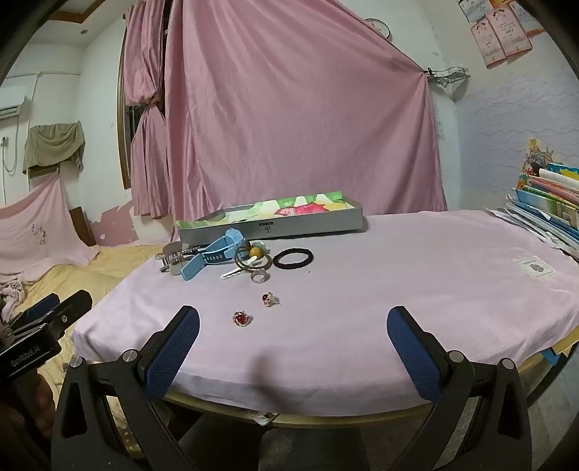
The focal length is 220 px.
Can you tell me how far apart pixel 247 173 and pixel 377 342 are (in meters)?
1.115

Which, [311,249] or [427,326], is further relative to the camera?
[311,249]

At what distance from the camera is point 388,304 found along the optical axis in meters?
0.184

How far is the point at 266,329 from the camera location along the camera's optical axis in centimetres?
17.7

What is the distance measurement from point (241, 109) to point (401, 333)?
1274 mm

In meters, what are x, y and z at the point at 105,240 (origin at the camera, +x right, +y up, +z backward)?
(-1.963, 0.042, -1.735)

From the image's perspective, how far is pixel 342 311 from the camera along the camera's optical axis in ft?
0.613

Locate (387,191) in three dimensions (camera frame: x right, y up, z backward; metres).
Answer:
(0.501, 0.279, -1.069)

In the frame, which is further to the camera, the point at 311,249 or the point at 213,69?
the point at 213,69

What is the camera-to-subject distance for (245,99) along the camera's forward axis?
1.022 meters

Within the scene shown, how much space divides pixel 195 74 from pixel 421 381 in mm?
1493

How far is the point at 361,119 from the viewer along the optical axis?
99.9 cm

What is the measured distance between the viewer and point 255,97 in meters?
1.018

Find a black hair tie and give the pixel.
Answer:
[293,258]

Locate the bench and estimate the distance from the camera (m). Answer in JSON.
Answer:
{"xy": [415, 254], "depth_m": 0.265}

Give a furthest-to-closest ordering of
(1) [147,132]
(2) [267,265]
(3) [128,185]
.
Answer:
(3) [128,185] > (1) [147,132] > (2) [267,265]

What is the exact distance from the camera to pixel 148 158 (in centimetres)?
129.6

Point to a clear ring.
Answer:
[260,278]

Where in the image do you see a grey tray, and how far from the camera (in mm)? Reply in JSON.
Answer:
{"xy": [308, 221], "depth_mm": 354}

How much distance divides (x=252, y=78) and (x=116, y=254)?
1.724 metres

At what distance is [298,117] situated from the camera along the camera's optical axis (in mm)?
1039
